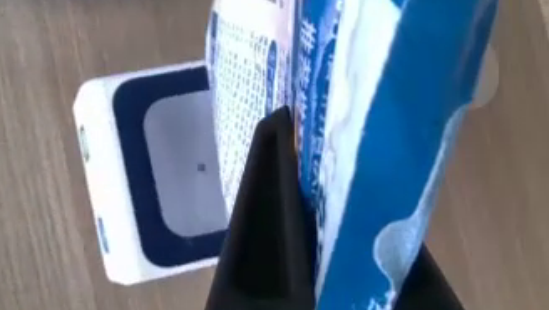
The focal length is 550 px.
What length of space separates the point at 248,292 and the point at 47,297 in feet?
0.67

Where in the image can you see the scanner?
(154,181)

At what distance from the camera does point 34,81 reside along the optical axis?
0.871 ft

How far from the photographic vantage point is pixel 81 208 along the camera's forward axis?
0.27m

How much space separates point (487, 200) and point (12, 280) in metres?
0.28

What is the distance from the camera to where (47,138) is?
264mm

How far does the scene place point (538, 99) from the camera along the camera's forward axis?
1.213 feet

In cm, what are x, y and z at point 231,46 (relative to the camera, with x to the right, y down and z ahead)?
(-1.2, -3.0, 15.1)

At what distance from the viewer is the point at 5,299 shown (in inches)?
9.80

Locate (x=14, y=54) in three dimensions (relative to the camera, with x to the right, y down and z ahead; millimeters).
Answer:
(-127, -49, 264)

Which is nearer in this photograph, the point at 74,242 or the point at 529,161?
the point at 74,242

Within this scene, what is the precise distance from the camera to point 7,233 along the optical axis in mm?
253

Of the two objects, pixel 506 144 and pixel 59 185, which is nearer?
pixel 59 185

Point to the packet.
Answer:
(392, 81)

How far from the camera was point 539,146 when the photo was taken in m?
0.36

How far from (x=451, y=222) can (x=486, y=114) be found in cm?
7.5

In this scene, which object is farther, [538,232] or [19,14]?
[538,232]

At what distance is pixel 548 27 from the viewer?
14.17 inches

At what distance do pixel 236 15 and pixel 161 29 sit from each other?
0.16 metres
